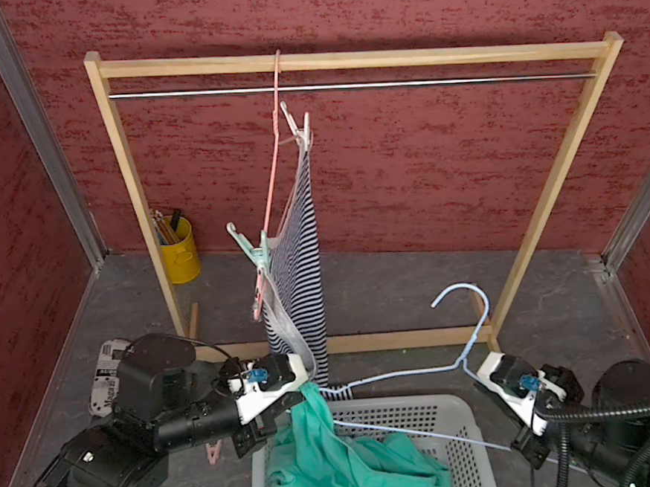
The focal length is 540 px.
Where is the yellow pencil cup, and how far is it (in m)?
(183, 266), 1.123 m
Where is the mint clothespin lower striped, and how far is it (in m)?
(260, 256), 0.607 m
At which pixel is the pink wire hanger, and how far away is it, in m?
(257, 309), 0.592 m
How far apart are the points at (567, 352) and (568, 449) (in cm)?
60.5
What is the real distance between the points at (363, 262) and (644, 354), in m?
0.628
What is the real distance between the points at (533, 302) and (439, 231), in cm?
25.7
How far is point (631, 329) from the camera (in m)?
1.167
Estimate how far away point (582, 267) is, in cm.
121.8
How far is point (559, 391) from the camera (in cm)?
55.3
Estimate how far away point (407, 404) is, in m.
0.881
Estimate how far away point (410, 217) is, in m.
1.178
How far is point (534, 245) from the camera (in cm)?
86.9
